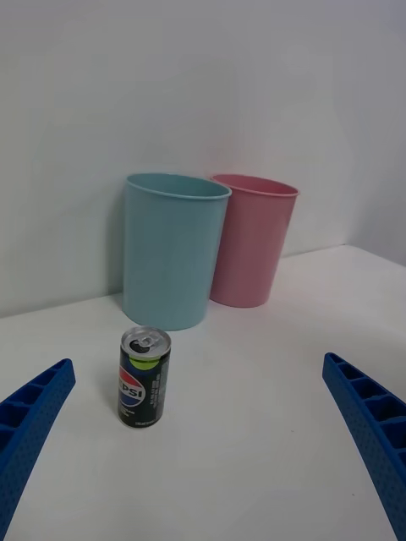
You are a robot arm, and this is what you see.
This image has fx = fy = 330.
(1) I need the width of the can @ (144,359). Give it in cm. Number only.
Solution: 5.0
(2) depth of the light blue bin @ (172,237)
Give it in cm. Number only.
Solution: 47.5
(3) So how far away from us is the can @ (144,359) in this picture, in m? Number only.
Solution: 0.326
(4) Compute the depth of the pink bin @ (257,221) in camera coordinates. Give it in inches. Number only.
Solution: 22.3
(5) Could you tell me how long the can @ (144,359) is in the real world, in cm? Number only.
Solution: 11.0
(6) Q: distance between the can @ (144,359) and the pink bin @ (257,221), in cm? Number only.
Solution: 33.3
